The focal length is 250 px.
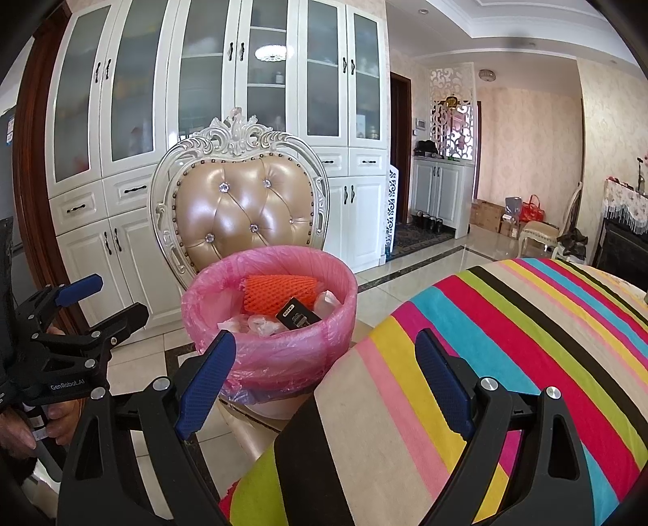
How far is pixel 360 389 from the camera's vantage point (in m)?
0.220

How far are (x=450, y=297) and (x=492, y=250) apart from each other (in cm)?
295.8

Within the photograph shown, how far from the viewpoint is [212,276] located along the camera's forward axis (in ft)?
1.220

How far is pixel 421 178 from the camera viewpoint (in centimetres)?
309.9

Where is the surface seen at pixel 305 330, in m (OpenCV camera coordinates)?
(-0.022, 0.066, 0.256)

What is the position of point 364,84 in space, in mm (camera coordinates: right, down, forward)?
(278, -1323, 1443)

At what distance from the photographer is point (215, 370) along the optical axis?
0.088 m

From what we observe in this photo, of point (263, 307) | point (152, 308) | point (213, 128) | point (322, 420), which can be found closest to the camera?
point (322, 420)

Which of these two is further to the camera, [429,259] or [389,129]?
[429,259]

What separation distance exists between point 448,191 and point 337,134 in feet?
6.575

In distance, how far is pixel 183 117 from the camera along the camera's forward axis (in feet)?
3.166

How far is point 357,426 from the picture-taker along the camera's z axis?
0.183 m

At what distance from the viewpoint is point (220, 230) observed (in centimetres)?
59.6

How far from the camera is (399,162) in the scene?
10.231 feet

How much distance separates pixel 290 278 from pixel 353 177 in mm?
1470

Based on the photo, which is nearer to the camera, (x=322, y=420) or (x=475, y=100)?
(x=322, y=420)

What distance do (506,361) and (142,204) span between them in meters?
1.478

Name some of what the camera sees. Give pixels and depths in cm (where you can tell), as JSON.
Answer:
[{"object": "striped cloth", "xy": [505, 344], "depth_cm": 25.4}, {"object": "pink bag", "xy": [284, 357], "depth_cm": 25.3}, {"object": "ornate beige chair", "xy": [243, 211], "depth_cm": 61.7}, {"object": "black box", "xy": [298, 316], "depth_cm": 33.3}, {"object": "orange foam net", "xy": [280, 295]}]
